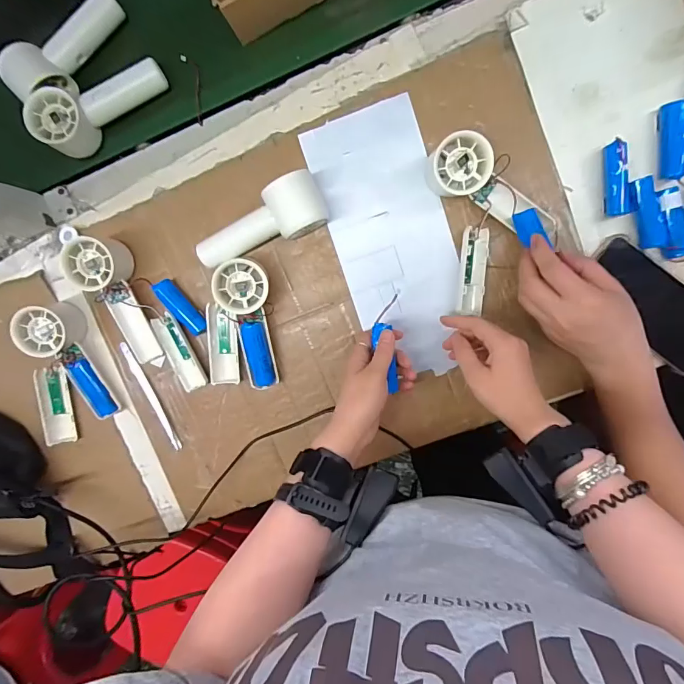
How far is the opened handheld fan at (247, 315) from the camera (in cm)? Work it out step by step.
Endpoints: (240, 256), (255, 388)
Real span ≈ 15.0 cm
Span in pixels = sqrt((255 - 240)^2 + (388 - 256)^2) = 133 px
Focal length ≈ 420 px
Distance from the camera = focal length * real span / span in pixels = 420 * 15.0 / 133 = 47.4 cm
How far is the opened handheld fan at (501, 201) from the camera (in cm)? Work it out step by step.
Endpoints: (440, 142), (481, 313)
Real span ≈ 18.2 cm
Span in pixels = sqrt((481 - 440)^2 + (313 - 142)^2) = 176 px
Distance from the camera = focal length * real span / span in pixels = 420 * 18.2 / 176 = 43.4 cm
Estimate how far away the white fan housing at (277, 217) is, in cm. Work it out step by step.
Endpoints: (196, 253), (320, 191)
Real span ≈ 15.2 cm
Span in pixels = sqrt((320 - 196)^2 + (253 - 191)^2) = 139 px
Distance from the camera = focal length * real span / span in pixels = 420 * 15.2 / 139 = 45.9 cm
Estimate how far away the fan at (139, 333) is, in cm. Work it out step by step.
Endpoints: (70, 229), (205, 385)
Real span ≈ 24.3 cm
Span in pixels = sqrt((205 - 70)^2 + (385 - 229)^2) = 206 px
Distance from the camera = focal length * real span / span in pixels = 420 * 24.3 / 206 = 49.5 cm
